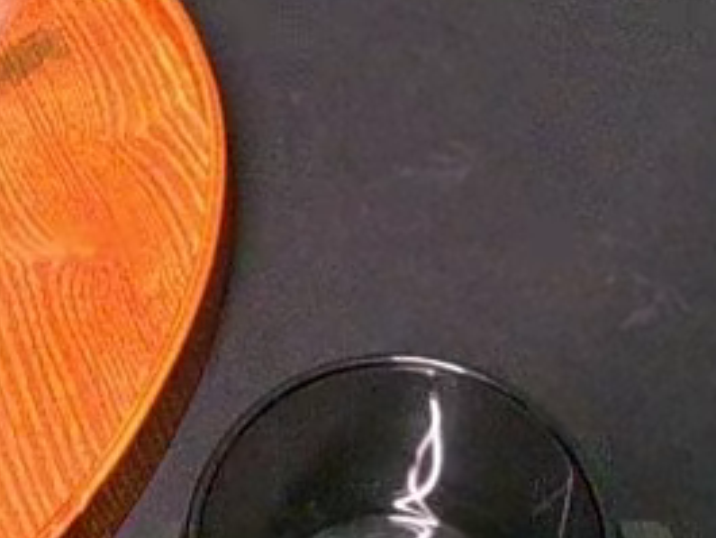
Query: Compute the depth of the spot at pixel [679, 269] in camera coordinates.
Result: 27.0 centimetres
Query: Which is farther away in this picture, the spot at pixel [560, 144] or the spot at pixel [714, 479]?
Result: The spot at pixel [560, 144]
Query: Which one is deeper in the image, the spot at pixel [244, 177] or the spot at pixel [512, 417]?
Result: The spot at pixel [244, 177]
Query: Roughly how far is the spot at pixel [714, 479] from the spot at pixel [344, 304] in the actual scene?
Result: 9.5 centimetres
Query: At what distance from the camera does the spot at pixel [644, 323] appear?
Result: 26.0 centimetres
